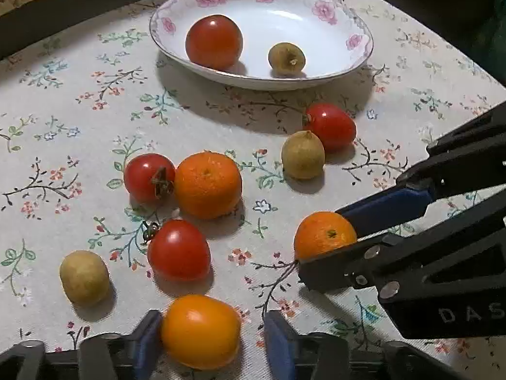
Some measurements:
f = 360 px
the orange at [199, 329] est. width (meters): 0.032
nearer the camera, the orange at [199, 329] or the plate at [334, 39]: orange
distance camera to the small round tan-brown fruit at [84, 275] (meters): 0.155
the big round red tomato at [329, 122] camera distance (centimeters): 20.3
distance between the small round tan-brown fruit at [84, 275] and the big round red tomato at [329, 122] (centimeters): 16.1
